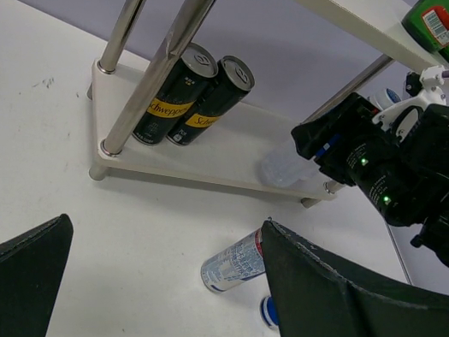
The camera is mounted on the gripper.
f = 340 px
How far away along the pointing direction is the bottle located at (429, 20) from the gripper fingertips?

12.5 inches

From the jaws, how far left or right is the shelf leg located at (121, 34)?

Left 3.1 inches

How much farther forward along the approach axis is the shelf leg located at (121, 34) than the fingertips?

15.2 inches

Is the bottle located at (429, 20) further left than the gripper is? (Y/N)

N

